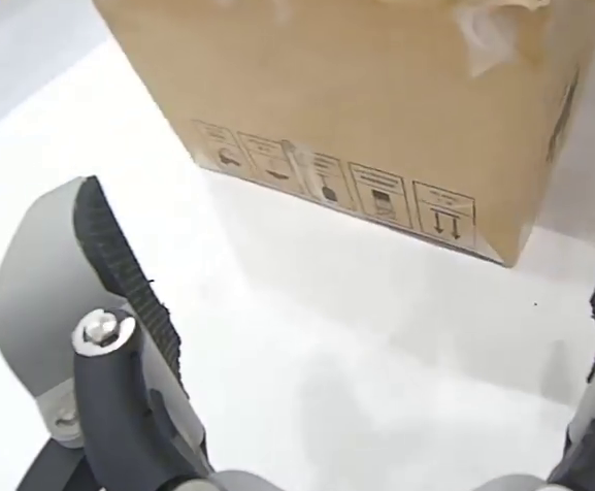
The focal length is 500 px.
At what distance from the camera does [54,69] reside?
1856 millimetres

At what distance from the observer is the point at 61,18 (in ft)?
6.80

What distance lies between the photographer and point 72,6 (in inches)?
83.20

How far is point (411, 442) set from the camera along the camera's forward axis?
0.855 ft

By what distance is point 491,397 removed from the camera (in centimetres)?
26.2

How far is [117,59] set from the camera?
50.2 centimetres

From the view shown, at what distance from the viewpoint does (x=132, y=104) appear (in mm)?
457

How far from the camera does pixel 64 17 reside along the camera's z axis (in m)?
2.08
